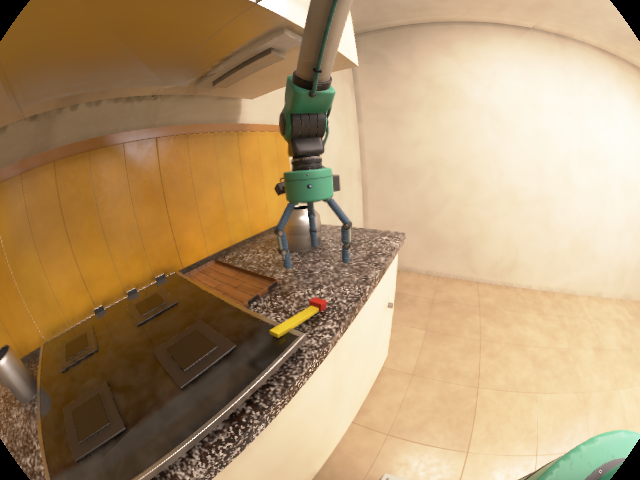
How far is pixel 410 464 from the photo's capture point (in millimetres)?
632

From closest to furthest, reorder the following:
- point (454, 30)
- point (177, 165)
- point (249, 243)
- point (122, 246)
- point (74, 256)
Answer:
1. point (74, 256)
2. point (122, 246)
3. point (177, 165)
4. point (249, 243)
5. point (454, 30)

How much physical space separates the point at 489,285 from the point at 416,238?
0.976m

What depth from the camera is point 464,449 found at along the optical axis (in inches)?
24.07

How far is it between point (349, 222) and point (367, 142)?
79.50 inches

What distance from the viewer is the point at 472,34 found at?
3.732 ft

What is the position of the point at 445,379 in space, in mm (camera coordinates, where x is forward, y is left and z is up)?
(1074, -781, -868)

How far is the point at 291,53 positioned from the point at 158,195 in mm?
649

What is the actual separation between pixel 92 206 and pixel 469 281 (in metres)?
2.847

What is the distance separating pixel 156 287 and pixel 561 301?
10.292ft

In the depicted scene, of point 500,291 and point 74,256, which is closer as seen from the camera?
point 74,256

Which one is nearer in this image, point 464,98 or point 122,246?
point 122,246

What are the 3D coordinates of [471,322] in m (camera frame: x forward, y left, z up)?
(1.484, -1.240, -0.675)

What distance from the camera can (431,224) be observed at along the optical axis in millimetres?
2103

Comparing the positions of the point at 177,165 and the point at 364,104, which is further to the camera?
the point at 364,104

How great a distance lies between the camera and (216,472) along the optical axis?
186 mm

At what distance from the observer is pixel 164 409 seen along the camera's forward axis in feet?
0.765

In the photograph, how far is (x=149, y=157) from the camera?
59.9 cm

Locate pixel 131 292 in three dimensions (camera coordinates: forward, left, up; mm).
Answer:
(569, 640, -178)

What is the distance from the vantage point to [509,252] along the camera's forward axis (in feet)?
5.609

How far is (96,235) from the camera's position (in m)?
0.472

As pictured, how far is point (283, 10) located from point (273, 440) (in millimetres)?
946

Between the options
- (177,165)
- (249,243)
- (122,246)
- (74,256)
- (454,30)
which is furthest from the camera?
(454,30)
